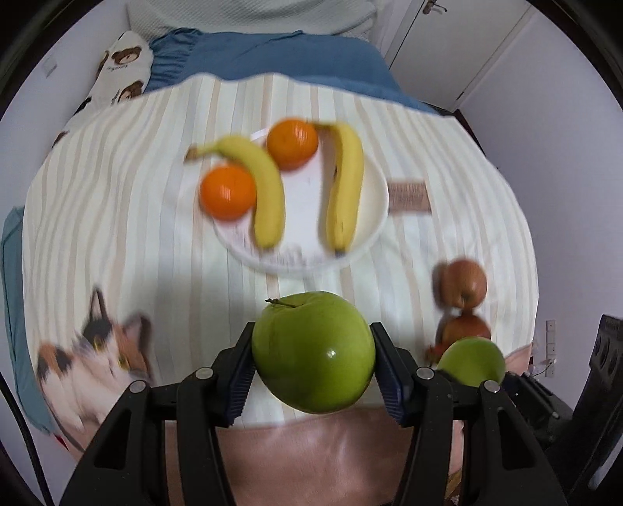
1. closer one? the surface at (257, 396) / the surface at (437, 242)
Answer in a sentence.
From the camera's viewpoint, the closer of the surface at (257, 396) and the surface at (437, 242) is the surface at (257, 396).
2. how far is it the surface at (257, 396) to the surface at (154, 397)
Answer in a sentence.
The Euclidean distance from the surface at (257, 396) to the surface at (154, 397) measures 16.1 cm.
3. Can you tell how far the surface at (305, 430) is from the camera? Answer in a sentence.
Looking through the camera, the surface at (305, 430) is about 20.0 cm away.
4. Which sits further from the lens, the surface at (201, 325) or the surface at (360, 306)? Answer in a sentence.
Comparing the surface at (360, 306) with the surface at (201, 325), the object at greater depth is the surface at (360, 306).
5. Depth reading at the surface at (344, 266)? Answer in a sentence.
From where the picture was taken, the surface at (344, 266) is about 25.1 cm away.
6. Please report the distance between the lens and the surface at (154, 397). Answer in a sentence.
The distance from the camera to the surface at (154, 397) is 6.2 cm.
